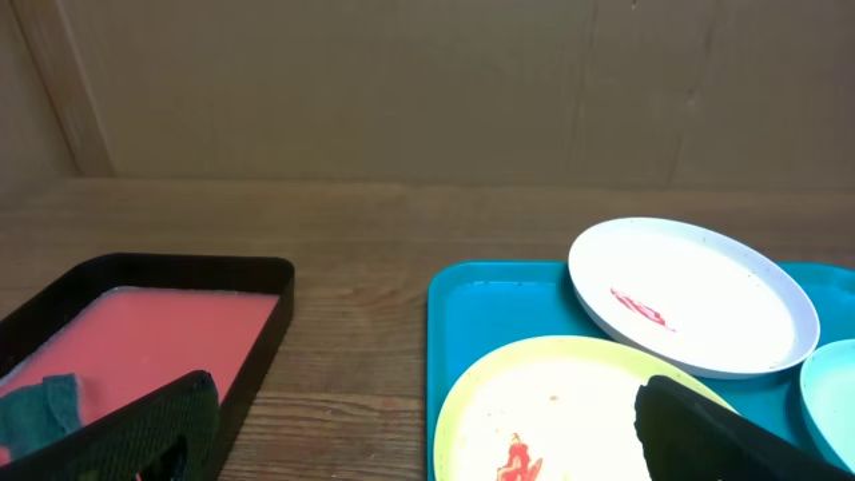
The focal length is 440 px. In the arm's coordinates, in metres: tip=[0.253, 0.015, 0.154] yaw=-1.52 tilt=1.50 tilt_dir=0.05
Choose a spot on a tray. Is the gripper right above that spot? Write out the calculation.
Tray: at (502, 301)
Where the gripper would land: below the image
Gap right in the image ≈ 0.069 m
Gap up in the image ≈ 0.239 m
Image right, in the arm's axes = (cos(yaw), sin(yaw)) = (cos(-1.52), sin(-1.52)) = (0.051, -0.999)
Image up, in the arm's axes = (-sin(yaw), cos(yaw)) = (0.999, 0.051)
Move = gap right × image right + gap up × image up = 0.069 × (0.051, -0.999) + 0.239 × (0.999, 0.051) = (0.242, -0.057) m
Target = tip + move = (0.253, 0.015) + (0.242, -0.057) = (0.495, -0.042) m
Distance to move = √(0.242² + (-0.057)²) = 0.249 m
Lined up (within 0.02 m)? 0.249 ≥ 0.02, so no
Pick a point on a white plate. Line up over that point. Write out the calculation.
White plate: at (681, 291)
Where the gripper would land: below the image
Gap right in the image ≈ 0.228 m
Gap up in the image ≈ 0.241 m
Image right, in the arm's axes = (cos(yaw), sin(yaw)) = (cos(-1.52), sin(-1.52)) = (0.051, -0.999)
Image up, in the arm's axes = (-sin(yaw), cos(yaw)) = (0.999, 0.051)
Move = gap right × image right + gap up × image up = 0.228 × (0.051, -0.999) + 0.241 × (0.999, 0.051) = (0.252, -0.215) m
Target = tip + move = (0.253, 0.015) + (0.252, -0.215) = (0.505, -0.200) m
Distance to move = √(0.252² + (-0.215)²) = 0.331 m
Lined up to begin with (within 0.02 m)? 0.331 ≥ 0.02, so no
